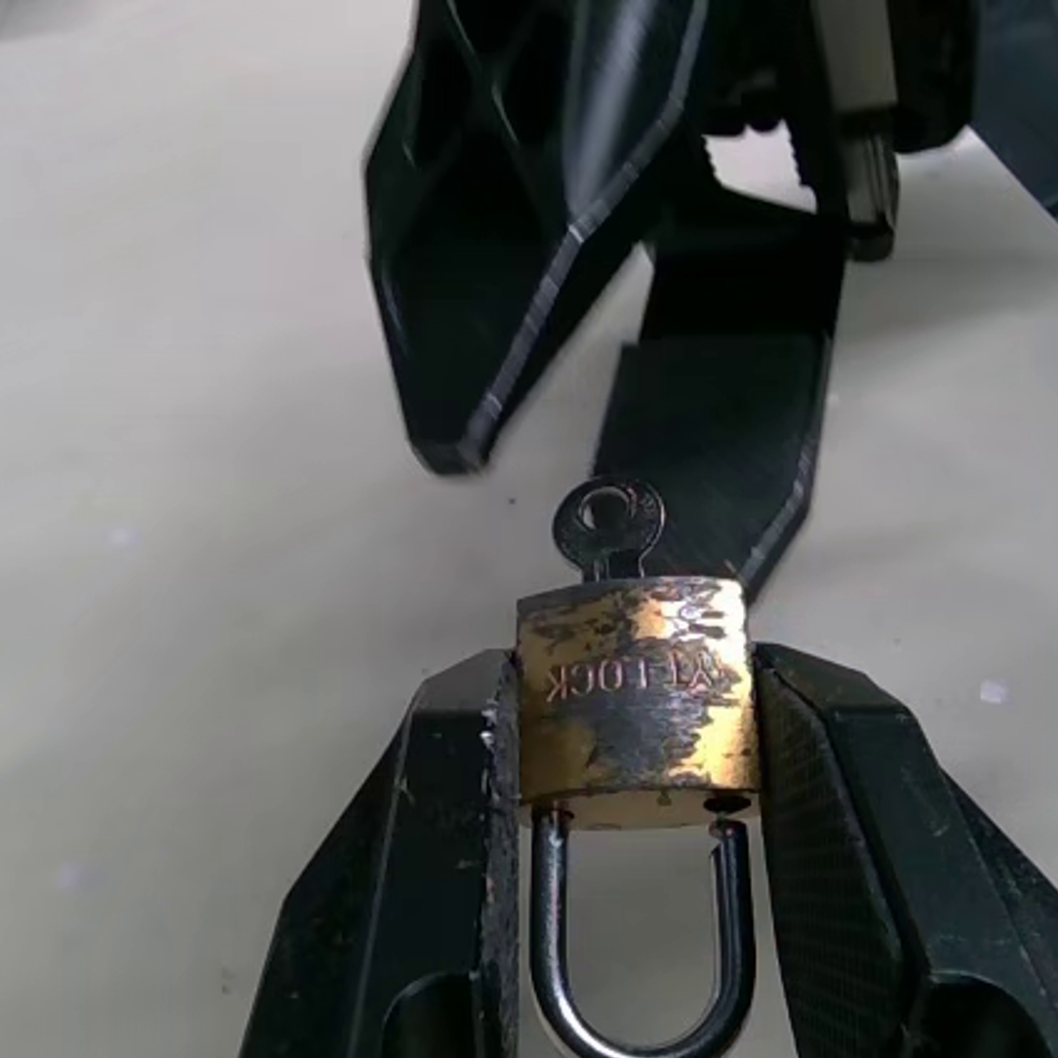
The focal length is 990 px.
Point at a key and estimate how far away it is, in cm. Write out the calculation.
Position in the image: (610, 525)
Edge pixels: (552, 529), (662, 529)
Apparent size = 662 - 552 = 110 px
True size: about 1.2 cm
Distance = focal length * true size / apparent size = 990 * 1.2 / 110 = 10.8 cm
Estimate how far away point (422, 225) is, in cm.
9.1
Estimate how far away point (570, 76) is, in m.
0.081
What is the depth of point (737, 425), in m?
0.124
